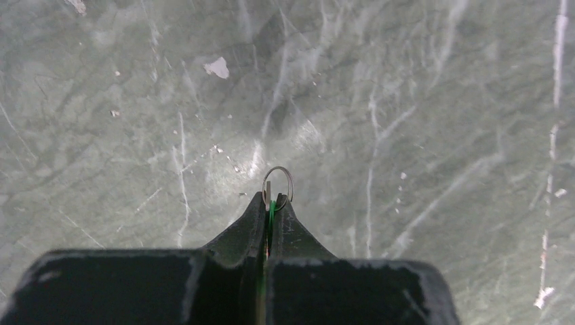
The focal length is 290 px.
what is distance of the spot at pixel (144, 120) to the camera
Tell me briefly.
I'd say 16.5 centimeters.
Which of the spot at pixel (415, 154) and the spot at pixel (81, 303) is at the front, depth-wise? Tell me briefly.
It looks like the spot at pixel (81, 303) is nearer.
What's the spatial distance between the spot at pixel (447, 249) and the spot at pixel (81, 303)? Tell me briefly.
The distance is about 26.3 centimeters.
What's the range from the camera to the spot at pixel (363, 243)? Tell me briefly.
22.6 centimeters or so.
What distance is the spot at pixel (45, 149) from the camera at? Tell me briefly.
Close to 16.8 centimeters.
